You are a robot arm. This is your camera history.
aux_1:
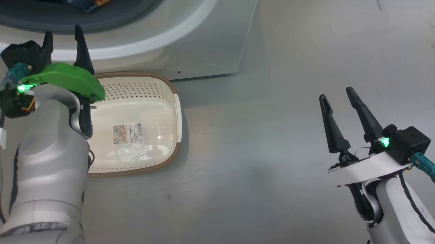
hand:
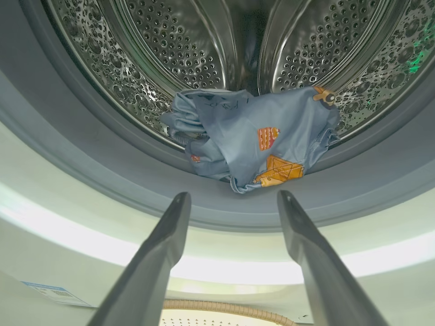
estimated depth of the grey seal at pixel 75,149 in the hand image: 154 millimeters.
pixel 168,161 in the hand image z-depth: 232 millimeters.
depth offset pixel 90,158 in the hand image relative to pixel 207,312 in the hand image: -131 millimeters.
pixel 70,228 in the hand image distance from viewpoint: 206 millimeters.
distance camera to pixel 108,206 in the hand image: 182 millimeters.
